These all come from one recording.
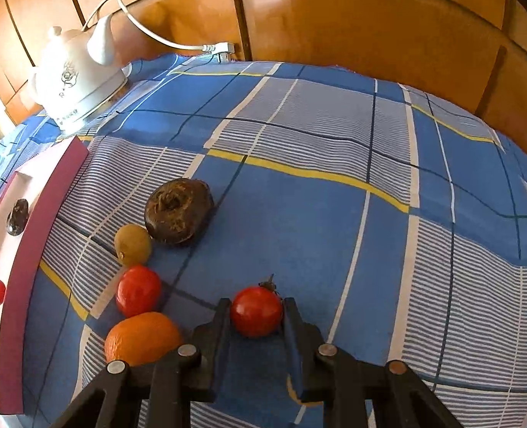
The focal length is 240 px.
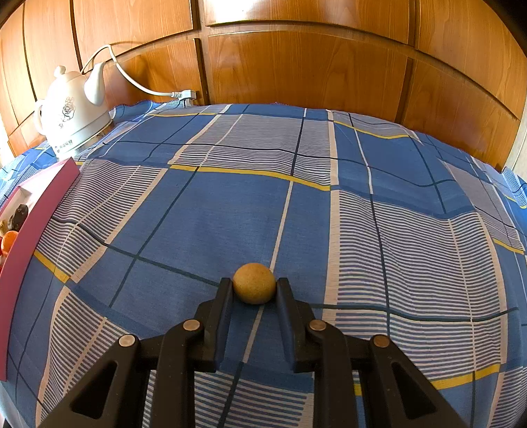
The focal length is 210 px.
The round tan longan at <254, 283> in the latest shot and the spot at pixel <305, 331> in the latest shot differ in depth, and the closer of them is the spot at pixel <305, 331> in the latest shot.
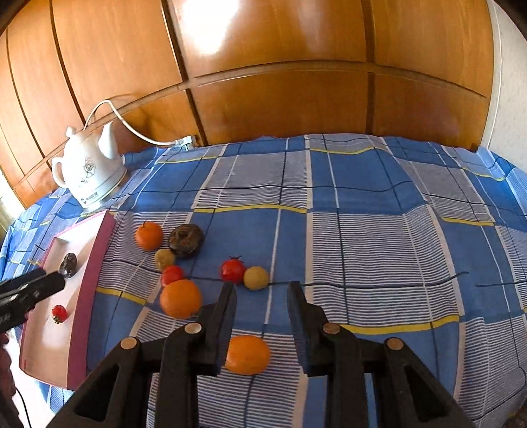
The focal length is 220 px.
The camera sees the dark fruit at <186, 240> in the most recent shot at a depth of 24.5cm.
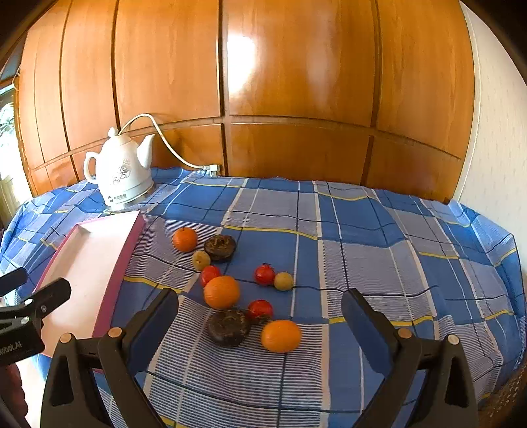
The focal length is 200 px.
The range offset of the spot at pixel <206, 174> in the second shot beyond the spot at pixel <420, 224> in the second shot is 4.5cm.
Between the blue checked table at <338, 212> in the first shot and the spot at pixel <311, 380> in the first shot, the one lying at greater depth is the blue checked table at <338, 212> in the first shot.
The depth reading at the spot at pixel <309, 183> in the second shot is 18.8cm.
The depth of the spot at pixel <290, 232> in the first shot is 14.3cm.
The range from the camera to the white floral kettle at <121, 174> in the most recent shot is 37.4cm.
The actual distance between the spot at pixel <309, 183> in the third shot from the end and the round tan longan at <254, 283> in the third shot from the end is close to 11.3cm.
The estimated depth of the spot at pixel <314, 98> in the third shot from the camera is 40.1cm.
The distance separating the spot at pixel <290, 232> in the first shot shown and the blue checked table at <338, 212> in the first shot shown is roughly 3.4cm.
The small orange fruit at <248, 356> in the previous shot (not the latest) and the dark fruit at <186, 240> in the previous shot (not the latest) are 15.5cm apart.
